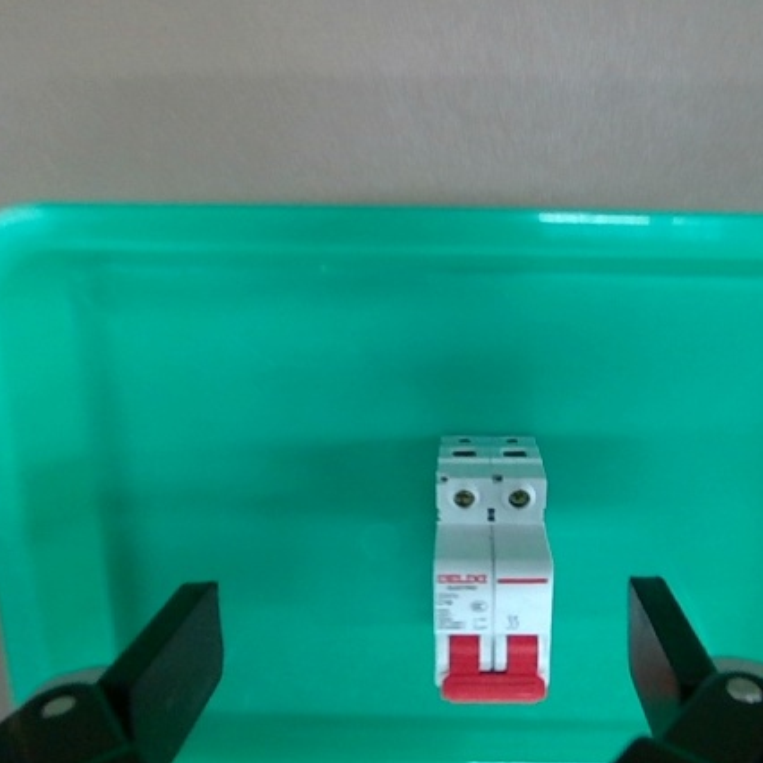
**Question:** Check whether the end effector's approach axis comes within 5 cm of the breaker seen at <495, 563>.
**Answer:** yes

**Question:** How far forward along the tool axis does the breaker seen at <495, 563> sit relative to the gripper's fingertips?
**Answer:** 41 mm

